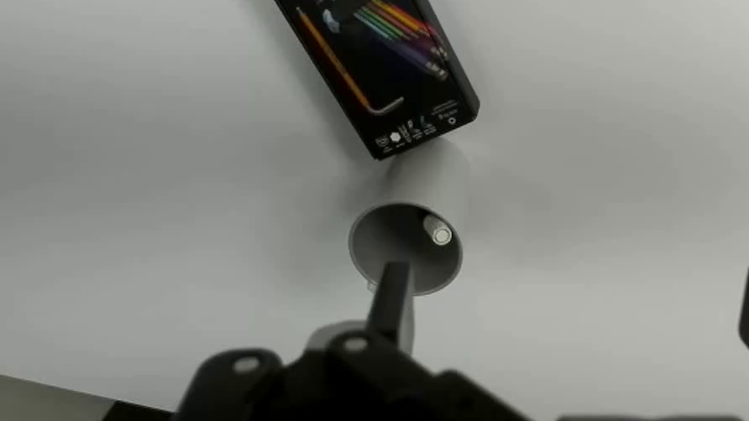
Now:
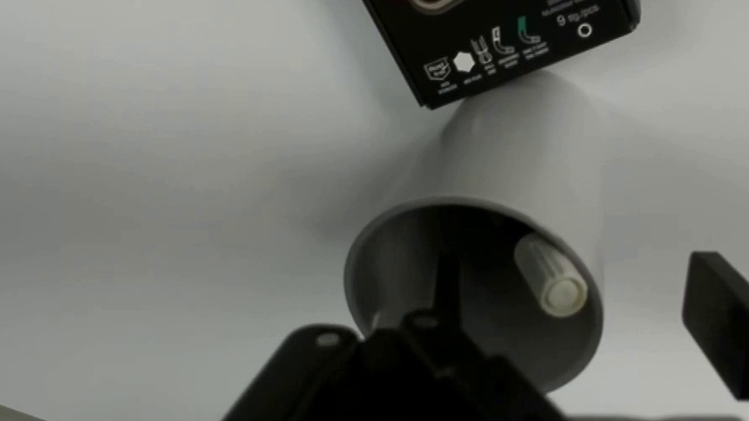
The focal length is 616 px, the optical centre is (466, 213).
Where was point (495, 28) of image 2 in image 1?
[409, 121]
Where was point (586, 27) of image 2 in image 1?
[452, 119]
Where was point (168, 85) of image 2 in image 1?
[221, 152]
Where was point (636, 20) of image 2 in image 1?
[475, 115]
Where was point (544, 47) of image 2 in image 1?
[433, 129]
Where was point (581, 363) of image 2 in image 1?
[455, 269]
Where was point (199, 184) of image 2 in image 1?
[236, 210]
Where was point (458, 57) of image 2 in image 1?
[392, 134]
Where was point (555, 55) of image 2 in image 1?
[439, 132]
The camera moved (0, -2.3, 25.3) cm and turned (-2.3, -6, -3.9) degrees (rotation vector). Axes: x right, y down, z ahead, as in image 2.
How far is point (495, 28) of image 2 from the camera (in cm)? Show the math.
Match in image 1: (409, 121)
Lens distortion: small
Corrected for the turn = (409, 121) rotated by (2.3, 6, 3.9) degrees = (481, 94)
Shift in y = 94 - 28 = 66 px
Pixels from centre = 94 - 213 = -119 px
Depth = (focal length * move down - pixels from centre * move ahead) / shift = (616 * (-2.3) - (-119) * 25.3) / 66 = (-1416.8 - (-3010.7)) / 66 = 1593.9 / 66 = 24.2 cm
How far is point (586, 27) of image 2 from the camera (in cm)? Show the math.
Match in image 1: (452, 119)
Lens distortion: small
Corrected for the turn = (452, 119) rotated by (2.3, 6, 3.9) degrees = (524, 95)
Shift in y = 95 - 27 = 68 px
Pixels from centre = 95 - 213 = -118 px
Depth = (focal length * move down - pixels from centre * move ahead) / shift = (616 * (-2.3) - (-118) * 25.3) / 68 = (-1416.8 - (-2985.4)) / 68 = 1568.6 / 68 = 23.1 cm
